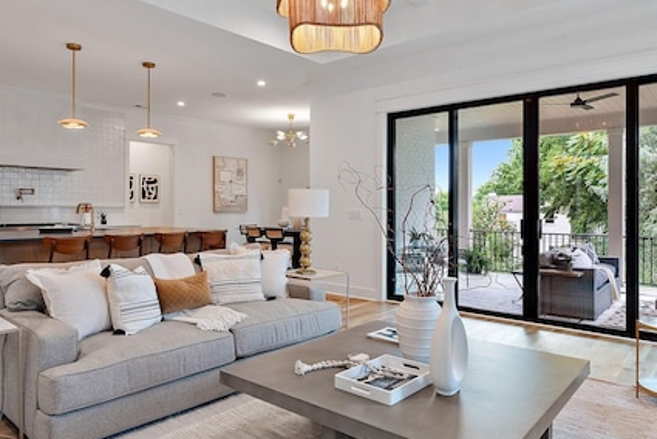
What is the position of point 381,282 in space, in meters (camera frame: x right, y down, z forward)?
(0.66, 0.78, 5.95)

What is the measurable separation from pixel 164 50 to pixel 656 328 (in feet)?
17.1

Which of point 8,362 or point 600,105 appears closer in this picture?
point 8,362

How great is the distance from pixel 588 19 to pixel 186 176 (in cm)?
709

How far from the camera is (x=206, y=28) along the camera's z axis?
4642 millimetres

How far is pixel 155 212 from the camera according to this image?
9.73m

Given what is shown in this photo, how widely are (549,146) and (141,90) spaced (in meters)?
5.72

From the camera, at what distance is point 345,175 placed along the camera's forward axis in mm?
6318

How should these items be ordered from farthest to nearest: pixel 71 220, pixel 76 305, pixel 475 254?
pixel 71 220
pixel 475 254
pixel 76 305

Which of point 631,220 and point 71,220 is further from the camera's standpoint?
point 71,220

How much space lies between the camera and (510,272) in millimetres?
5138

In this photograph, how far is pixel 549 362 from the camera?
2296 millimetres

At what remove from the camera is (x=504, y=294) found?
5256 millimetres

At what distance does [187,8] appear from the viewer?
14.3ft

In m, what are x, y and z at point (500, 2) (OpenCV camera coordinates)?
(1.57, -1.99, 4.34)

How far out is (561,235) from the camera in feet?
15.6

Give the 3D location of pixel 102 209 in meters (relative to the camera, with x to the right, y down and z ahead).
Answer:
(-3.86, -0.17, 8.21)

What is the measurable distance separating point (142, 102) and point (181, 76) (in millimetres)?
1990

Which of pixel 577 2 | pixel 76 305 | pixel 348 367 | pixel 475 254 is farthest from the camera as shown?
pixel 475 254

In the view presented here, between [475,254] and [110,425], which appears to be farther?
[475,254]

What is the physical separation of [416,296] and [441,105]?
12.3 ft

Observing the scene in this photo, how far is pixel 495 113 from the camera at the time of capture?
518 cm

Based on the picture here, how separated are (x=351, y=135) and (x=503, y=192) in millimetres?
2100
